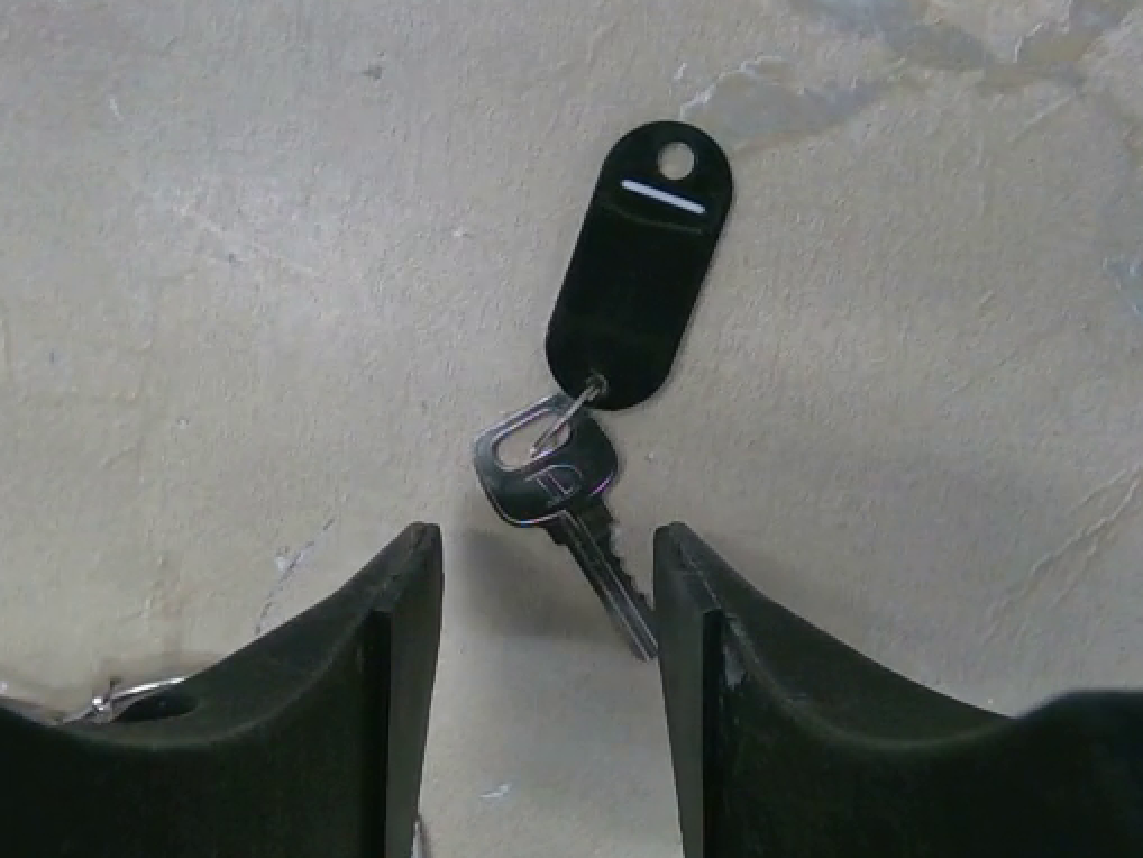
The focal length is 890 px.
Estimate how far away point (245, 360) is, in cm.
16.0
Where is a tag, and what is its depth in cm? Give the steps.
Position in the image: (656, 214)
Edge pixels: (590, 405), (687, 127)
Size in pixels = √((687 - 590)² + (405 - 127)²) = 294 px
Real size ≈ 4.9 cm
Depth = focal length × real size / size in pixels = 890 × 4.9 / 294 = 14.8 cm
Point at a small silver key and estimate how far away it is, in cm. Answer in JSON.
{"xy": [555, 493], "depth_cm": 16.0}
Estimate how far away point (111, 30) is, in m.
0.15
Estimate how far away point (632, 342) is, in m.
0.15
